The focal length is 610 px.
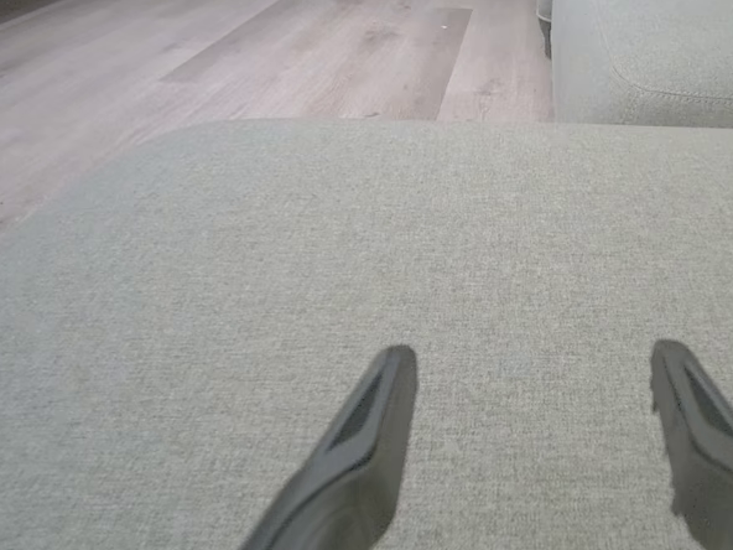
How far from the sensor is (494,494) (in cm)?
18.3

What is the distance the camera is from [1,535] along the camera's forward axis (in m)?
0.209

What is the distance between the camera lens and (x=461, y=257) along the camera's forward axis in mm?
283

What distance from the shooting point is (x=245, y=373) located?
0.245 m

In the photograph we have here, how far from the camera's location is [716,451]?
6.9cm

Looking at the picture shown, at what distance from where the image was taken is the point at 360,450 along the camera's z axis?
82 millimetres

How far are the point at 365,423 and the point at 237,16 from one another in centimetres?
243.2

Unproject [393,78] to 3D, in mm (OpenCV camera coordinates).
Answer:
(76, -530, 1699)

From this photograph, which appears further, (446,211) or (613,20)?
(613,20)

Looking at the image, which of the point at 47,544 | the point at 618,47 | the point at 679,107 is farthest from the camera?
the point at 618,47

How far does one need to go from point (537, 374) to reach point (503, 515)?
5.8cm

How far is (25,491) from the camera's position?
0.221 metres

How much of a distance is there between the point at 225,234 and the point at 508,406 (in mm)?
183

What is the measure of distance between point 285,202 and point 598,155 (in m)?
0.190

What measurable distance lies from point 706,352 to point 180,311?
219mm

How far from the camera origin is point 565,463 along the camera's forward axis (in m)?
0.186

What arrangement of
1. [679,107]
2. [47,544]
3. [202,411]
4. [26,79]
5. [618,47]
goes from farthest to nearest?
[26,79], [618,47], [679,107], [202,411], [47,544]

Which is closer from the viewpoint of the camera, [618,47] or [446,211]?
[446,211]

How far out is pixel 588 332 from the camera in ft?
0.752

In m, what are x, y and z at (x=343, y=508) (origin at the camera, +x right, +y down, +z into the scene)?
(-0.003, 0.028, 0.075)

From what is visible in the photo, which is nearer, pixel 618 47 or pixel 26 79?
pixel 618 47

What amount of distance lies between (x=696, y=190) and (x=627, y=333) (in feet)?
0.448

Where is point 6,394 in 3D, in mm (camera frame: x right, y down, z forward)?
(-132, 46, 262)
